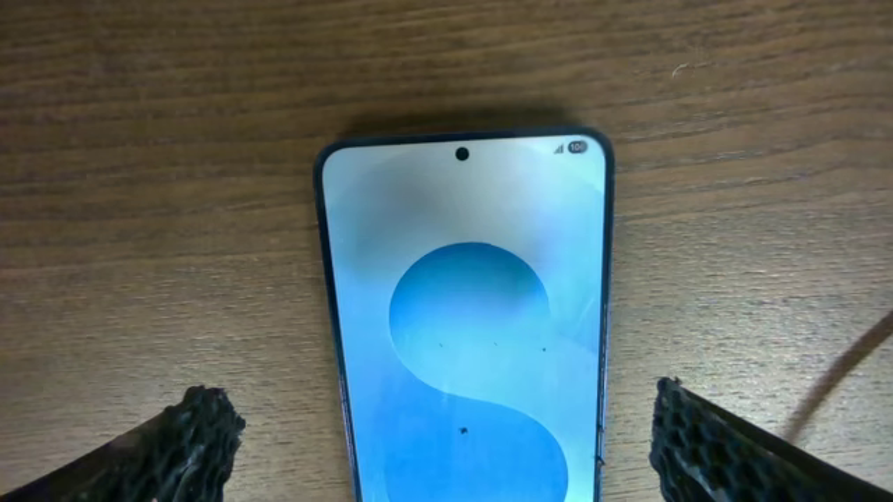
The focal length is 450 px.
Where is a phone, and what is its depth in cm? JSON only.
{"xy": [466, 215], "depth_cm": 11.6}
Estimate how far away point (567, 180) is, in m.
0.114
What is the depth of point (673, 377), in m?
0.138
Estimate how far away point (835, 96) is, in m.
0.119
